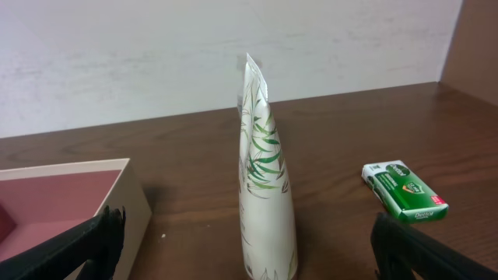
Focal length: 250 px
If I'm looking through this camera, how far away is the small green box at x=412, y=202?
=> 27.6 centimeters
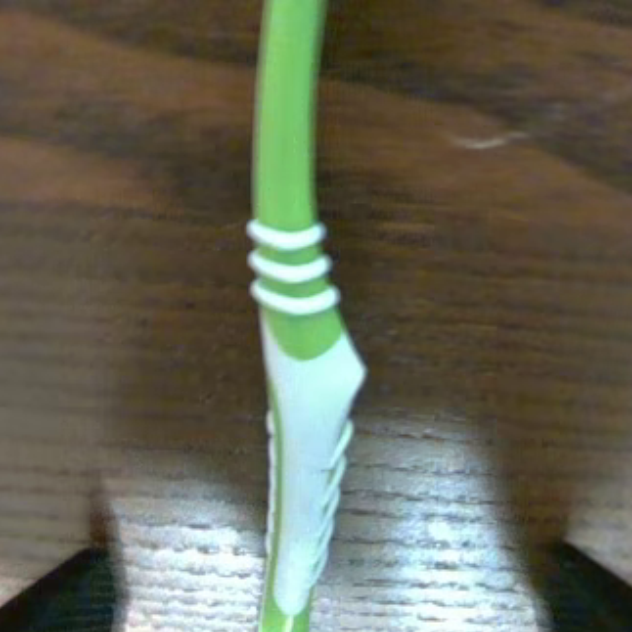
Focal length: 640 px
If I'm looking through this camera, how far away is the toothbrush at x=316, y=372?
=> 7.2 centimeters
